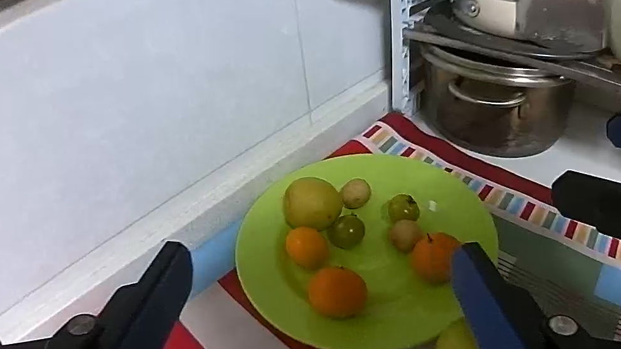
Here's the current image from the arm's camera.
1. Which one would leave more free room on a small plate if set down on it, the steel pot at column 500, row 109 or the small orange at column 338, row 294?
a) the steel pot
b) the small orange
b
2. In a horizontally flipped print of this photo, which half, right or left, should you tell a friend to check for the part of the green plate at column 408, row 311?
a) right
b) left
b
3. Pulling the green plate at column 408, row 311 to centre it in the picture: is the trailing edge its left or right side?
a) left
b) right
b
